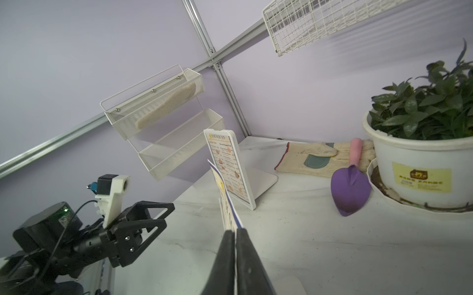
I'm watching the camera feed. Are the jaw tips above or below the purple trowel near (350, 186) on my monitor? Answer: below
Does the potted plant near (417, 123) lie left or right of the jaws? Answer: right
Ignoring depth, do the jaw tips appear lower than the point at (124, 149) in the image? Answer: yes
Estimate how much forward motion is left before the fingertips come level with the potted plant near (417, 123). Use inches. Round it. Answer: 6
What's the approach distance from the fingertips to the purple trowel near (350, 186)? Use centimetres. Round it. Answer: 22
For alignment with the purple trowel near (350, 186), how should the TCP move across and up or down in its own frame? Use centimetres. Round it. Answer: 25 right; 15 down
